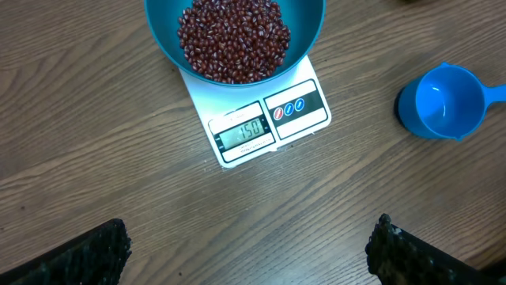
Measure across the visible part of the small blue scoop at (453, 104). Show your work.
Real size ≈ 8.8 cm
Opposite edges: (425, 74), (476, 128)
Size in pixels = √((476 - 425)² + (128 - 74)²) = 74 px
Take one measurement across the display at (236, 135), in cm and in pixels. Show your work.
Real size ≈ 5.1 cm
Opposite edges: (222, 142), (261, 125)
Size in pixels = √((261 - 222)² + (142 - 125)²) = 43 px
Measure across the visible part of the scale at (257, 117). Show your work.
Real size ≈ 15.2 cm
Opposite edges: (201, 120), (316, 76)
Size in pixels = √((316 - 201)² + (120 - 76)²) = 123 px
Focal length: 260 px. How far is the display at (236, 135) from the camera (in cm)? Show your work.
Depth = focal length · real size / size in pixels = 260 · 5.1 / 43 = 30.8 cm
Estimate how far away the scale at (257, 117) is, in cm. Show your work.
Depth = focal length · real size / size in pixels = 260 · 15.2 / 123 = 32.1 cm
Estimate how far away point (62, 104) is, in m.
0.321
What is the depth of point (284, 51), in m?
0.295
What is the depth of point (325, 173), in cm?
33.6
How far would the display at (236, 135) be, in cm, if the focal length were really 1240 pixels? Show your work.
Depth = focal length · real size / size in pixels = 1240 · 5.1 / 43 = 147.1 cm
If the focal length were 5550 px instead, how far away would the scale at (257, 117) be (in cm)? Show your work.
Depth = focal length · real size / size in pixels = 5550 · 15.2 / 123 = 685.9 cm
